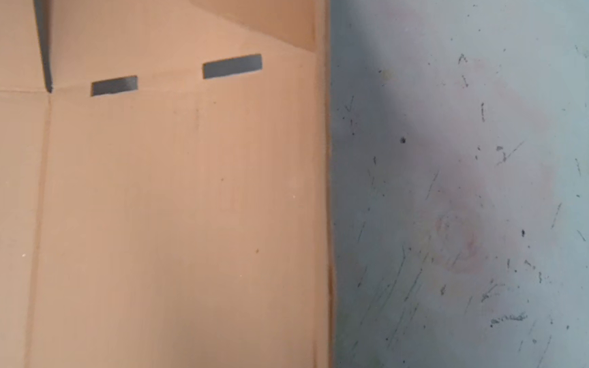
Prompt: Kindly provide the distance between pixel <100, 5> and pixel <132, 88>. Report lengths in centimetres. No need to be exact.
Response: 3 cm

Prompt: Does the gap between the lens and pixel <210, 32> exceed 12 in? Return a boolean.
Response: false

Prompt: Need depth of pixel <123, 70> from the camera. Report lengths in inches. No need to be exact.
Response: 6 in

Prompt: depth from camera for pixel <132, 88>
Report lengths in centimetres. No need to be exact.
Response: 15 cm

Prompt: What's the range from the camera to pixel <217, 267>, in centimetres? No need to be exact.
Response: 13 cm

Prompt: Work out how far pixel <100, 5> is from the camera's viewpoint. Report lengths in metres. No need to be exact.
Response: 0.15 m

